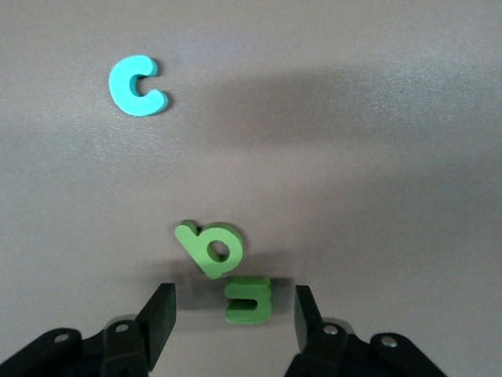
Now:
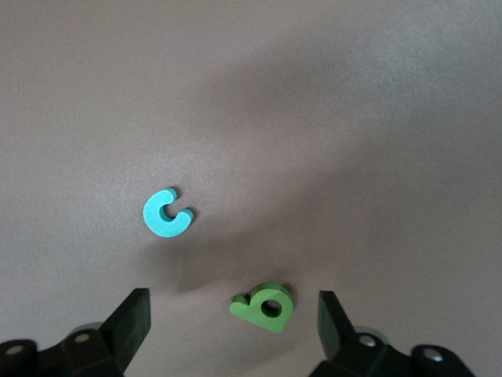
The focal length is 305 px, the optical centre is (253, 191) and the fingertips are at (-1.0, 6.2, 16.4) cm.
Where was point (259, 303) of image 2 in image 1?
[208, 240]
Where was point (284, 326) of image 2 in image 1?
[223, 274]
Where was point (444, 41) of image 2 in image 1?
out of view
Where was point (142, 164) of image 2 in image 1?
[129, 15]
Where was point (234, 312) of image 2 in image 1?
[178, 236]
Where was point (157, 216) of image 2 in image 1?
[125, 84]
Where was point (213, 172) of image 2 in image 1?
[209, 61]
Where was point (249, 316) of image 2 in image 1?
[191, 248]
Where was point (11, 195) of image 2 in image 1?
out of view
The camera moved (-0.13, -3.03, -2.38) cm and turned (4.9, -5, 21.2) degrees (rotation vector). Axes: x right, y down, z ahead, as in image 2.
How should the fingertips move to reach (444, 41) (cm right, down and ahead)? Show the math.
Match in image 1: out of view, so can't triangulate
Estimated depth ~ 15.3 cm
Right of the camera = (x - centre x) * depth / focal length = (444 - 253) * 15.3 / 305 = 9.6 cm
Down from the camera = (y - centre y) * depth / focal length = (41 - 191) * 15.3 / 305 = -7.5 cm
Offset = (right, down, depth) - fingertips = (9.6, -7.5, 15.3) - (-1.0, 6.2, 16.4) = (10.6, -13.7, -1.1) cm
Between the fingers? no
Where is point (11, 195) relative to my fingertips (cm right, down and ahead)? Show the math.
Match in image 1: out of view, so can't triangulate
Estimated depth ~ 16.6 cm
Right of the camera = (x - centre x) * depth / focal length = (11 - 253) * 16.6 / 305 = -13.2 cm
Down from the camera = (y - centre y) * depth / focal length = (195 - 191) * 16.6 / 305 = 0.2 cm
Offset = (right, down, depth) - fingertips = (-13.2, 0.2, 16.6) - (-1.0, 6.2, 16.4) = (-12.2, -6.0, 0.2) cm
Between the fingers? no
